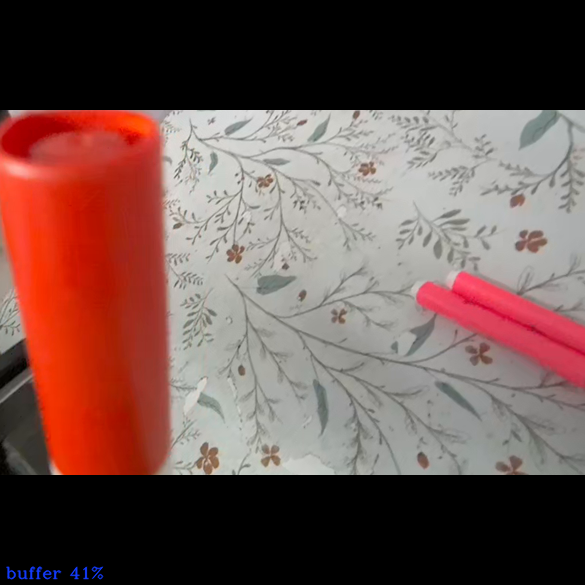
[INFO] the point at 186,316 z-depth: 17 in.
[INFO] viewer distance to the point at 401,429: 13 in.
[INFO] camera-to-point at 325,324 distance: 15 in.
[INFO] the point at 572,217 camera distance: 15 in.
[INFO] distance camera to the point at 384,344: 15 in.
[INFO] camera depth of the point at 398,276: 15 in.
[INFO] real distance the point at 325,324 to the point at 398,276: 2 in.
